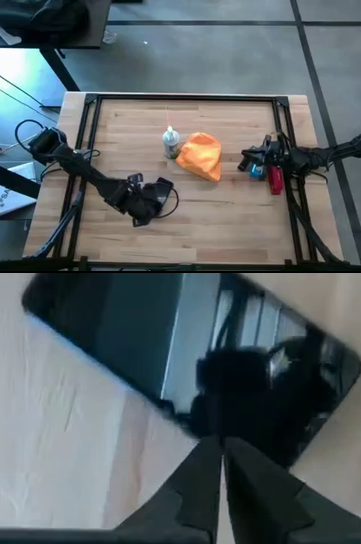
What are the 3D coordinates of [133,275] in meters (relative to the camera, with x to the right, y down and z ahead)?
(-0.023, -0.064, 0.176)

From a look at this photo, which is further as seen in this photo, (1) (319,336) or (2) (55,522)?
(2) (55,522)

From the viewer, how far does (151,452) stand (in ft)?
0.610

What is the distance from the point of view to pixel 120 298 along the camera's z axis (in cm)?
17.7

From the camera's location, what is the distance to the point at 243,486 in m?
0.080

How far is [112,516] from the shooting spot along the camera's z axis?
0.630 ft

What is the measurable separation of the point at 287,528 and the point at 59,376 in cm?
15.4

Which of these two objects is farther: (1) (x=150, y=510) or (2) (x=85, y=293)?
(2) (x=85, y=293)

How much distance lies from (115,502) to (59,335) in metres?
0.089

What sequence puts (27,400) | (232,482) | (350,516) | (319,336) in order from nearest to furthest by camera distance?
(350,516)
(232,482)
(319,336)
(27,400)

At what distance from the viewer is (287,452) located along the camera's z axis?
0.172 m

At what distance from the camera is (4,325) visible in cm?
19.0

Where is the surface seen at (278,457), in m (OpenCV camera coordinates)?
(0.045, 0.023, 0.173)

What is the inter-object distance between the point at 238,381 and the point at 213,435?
2.8 centimetres

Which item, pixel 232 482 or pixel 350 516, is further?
pixel 232 482

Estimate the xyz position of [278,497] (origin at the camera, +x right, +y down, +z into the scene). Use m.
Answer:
(0.018, 0.017, 0.070)

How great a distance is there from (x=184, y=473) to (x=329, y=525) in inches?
1.19

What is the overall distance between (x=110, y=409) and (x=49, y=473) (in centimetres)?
4.7

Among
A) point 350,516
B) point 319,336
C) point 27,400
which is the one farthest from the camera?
point 27,400

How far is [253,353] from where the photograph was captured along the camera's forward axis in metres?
0.171

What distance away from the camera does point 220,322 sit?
6.77 inches

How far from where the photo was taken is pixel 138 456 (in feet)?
0.613

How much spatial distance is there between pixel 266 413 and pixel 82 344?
95 millimetres
